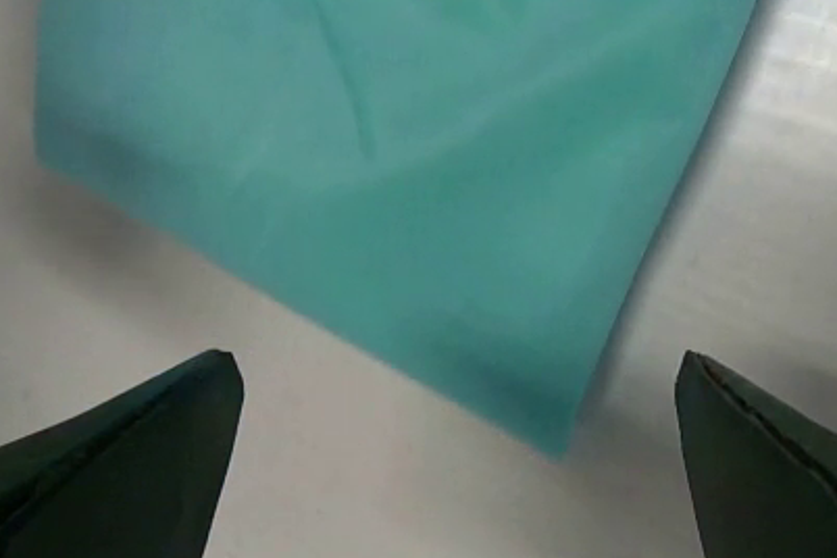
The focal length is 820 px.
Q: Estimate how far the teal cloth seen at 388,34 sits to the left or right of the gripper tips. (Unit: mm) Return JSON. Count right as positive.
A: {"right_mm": -24}
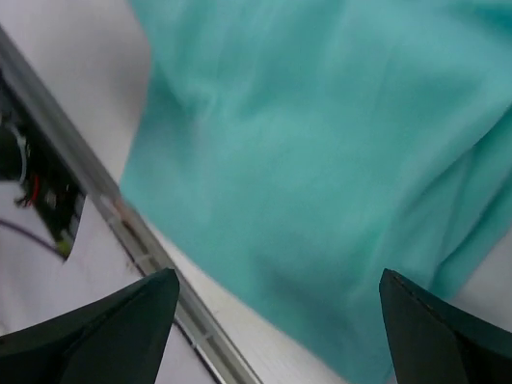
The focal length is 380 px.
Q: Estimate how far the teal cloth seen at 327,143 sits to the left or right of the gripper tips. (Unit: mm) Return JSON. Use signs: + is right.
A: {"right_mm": 22}
